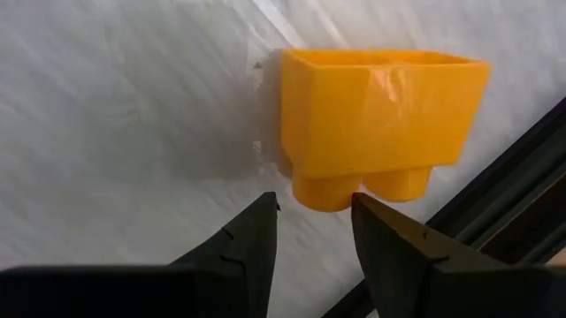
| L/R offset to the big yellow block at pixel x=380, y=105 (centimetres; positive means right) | +2.0 |
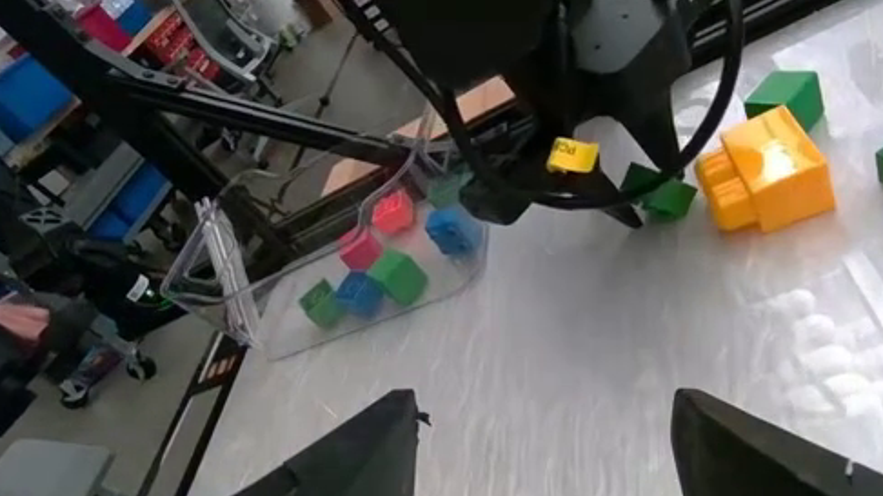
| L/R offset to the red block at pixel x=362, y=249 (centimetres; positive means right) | -10.0 |
